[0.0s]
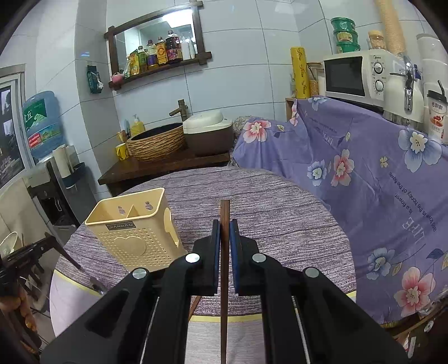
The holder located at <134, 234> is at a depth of 0.224 metres.
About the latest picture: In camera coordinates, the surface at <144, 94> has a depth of 1.056 metres.
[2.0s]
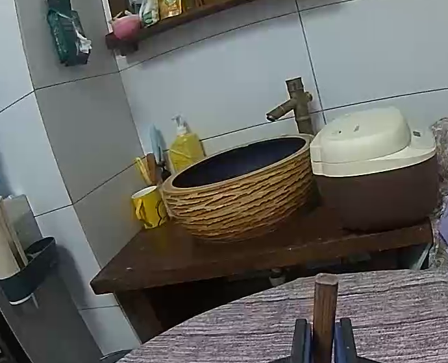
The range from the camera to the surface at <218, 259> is 0.826 metres.
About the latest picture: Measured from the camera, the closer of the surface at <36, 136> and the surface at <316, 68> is the surface at <36, 136>.
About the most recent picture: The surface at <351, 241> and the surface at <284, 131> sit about 0.539 metres from each other.
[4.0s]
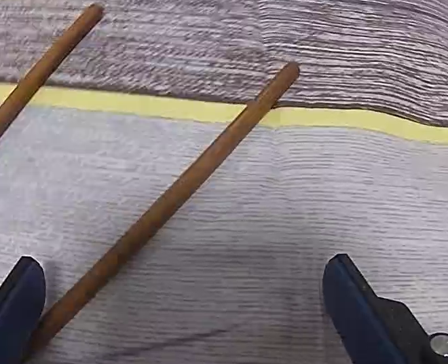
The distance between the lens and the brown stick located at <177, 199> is 0.144 metres.
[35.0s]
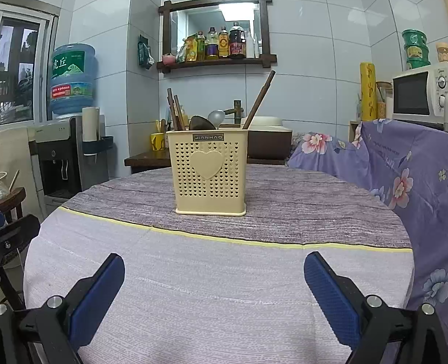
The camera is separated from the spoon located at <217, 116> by 0.436 metres.
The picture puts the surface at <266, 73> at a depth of 1.312 metres.
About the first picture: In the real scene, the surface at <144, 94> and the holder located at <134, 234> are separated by 1.191 metres, point to point.
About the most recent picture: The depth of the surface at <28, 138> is 0.880 metres.
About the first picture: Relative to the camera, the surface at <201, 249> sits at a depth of 0.089 metres.
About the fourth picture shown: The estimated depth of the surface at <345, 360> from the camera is 0.120 metres.
